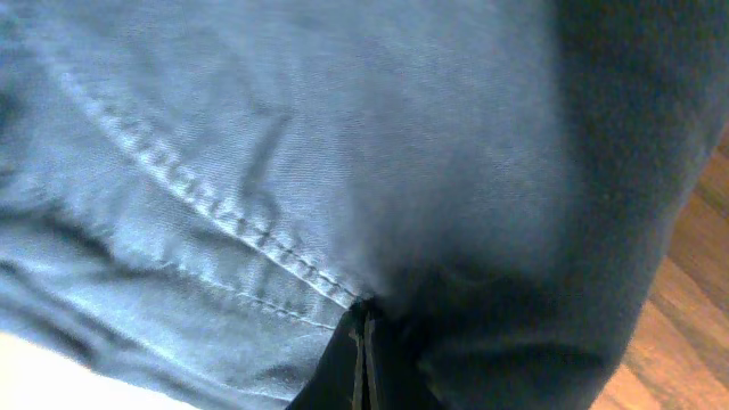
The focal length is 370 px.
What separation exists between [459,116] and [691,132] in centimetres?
5.5

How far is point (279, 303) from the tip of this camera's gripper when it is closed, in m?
0.034

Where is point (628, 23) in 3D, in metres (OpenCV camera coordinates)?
(0.063, -0.042, 0.086)

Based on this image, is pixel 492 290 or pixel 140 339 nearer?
pixel 492 290

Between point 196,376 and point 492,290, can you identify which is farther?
point 196,376

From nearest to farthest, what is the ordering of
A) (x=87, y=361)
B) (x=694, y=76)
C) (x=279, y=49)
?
(x=694, y=76) < (x=279, y=49) < (x=87, y=361)

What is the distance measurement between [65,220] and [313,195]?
94 mm

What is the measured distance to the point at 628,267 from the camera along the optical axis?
9.7 cm

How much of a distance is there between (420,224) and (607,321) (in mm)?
58

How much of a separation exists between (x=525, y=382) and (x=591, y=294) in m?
0.031

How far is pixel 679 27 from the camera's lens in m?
0.084

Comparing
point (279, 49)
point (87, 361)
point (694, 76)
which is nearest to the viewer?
point (694, 76)

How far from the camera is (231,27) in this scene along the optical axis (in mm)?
111

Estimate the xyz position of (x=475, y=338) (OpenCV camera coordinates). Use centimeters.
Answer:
(3.3, 3.9, 10.6)

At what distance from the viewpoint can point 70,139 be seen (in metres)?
0.128

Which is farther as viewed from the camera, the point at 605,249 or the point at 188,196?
the point at 188,196

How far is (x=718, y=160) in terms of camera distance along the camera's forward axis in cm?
9.3

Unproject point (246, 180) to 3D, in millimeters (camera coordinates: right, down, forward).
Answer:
(-36, -7, 115)

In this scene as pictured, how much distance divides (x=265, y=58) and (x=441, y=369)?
0.106 metres

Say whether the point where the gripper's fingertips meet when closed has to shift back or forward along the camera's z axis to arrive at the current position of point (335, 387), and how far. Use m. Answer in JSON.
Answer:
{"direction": "back", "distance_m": 0.034}

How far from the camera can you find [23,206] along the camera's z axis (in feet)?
0.440

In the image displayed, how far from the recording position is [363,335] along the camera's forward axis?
0.261 feet

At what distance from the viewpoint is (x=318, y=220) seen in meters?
0.112

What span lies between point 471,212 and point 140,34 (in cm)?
11.8

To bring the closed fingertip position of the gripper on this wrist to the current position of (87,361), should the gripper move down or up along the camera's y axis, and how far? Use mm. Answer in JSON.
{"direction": "down", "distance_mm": 24}

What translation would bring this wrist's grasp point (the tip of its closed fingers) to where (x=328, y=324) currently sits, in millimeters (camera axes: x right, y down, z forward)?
(-10, 3, 21)

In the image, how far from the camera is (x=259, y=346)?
4.77 inches
